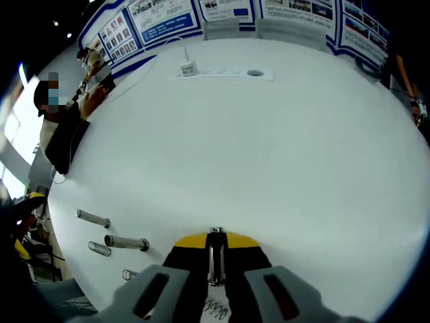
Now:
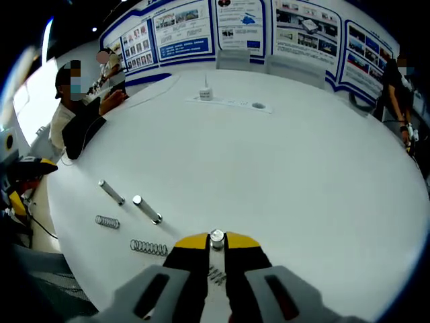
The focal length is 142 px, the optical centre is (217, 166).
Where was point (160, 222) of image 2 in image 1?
[147, 246]
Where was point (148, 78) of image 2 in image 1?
[136, 64]
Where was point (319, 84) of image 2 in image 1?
[319, 46]
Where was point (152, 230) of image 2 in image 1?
[141, 257]
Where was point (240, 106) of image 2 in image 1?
[232, 76]
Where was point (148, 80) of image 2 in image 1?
[136, 66]
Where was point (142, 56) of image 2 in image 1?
[125, 45]
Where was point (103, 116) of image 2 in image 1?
[87, 118]
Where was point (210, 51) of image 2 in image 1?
[195, 25]
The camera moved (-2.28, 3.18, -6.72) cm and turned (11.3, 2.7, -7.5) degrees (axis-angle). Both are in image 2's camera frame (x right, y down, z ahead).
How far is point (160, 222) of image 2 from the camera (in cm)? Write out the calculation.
In image 1: (147, 246)
Lens distortion: too large to triangulate
Depth by eye ≈ 17.5 cm
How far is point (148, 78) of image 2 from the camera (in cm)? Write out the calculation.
In image 1: (136, 64)
Lens distortion: too large to triangulate
Depth by eye ≈ 240.7 cm
